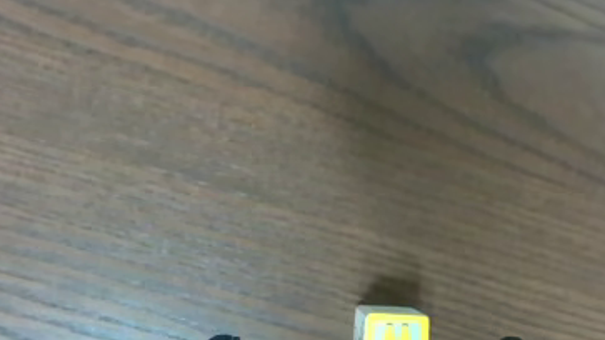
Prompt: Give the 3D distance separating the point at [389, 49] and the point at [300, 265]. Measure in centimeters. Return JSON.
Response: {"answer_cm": 12.5}

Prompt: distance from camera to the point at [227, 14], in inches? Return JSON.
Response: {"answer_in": 11.3}

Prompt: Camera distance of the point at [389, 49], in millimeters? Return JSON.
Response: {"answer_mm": 292}

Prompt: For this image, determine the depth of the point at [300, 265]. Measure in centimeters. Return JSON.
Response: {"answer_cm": 27.4}

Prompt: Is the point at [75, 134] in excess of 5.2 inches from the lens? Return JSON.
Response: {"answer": true}

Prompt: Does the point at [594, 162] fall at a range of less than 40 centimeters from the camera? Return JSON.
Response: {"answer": true}

